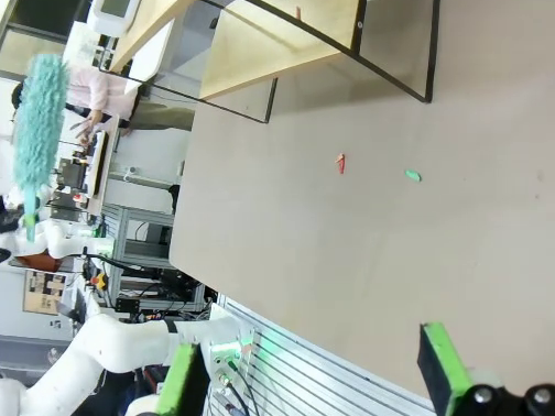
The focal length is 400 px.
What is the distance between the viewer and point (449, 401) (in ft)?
0.31

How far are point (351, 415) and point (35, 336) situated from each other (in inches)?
223.43

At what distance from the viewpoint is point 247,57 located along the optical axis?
1.972 ft

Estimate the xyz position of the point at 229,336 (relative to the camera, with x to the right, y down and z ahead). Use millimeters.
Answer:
(-129, 337, 1004)

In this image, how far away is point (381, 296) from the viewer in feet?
1.70

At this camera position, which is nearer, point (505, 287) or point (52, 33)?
point (505, 287)

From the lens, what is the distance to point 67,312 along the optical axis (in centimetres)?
273.0

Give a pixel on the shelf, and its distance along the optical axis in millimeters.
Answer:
[279, 31], 538 millimeters

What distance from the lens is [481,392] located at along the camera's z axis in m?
0.09

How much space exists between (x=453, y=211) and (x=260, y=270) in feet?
1.34

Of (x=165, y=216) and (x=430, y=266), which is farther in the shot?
(x=165, y=216)

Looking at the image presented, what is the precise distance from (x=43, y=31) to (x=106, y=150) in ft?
11.66

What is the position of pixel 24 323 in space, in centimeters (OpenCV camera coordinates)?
(-361.0, 158.7, 466.6)

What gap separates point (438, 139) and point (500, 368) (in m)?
0.29

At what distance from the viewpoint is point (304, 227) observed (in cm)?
67.3

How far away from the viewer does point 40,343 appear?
4.77 meters

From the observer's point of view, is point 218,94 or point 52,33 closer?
point 218,94

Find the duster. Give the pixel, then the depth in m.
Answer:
[41,126], 0.674 m

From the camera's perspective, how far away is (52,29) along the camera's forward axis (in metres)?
4.30
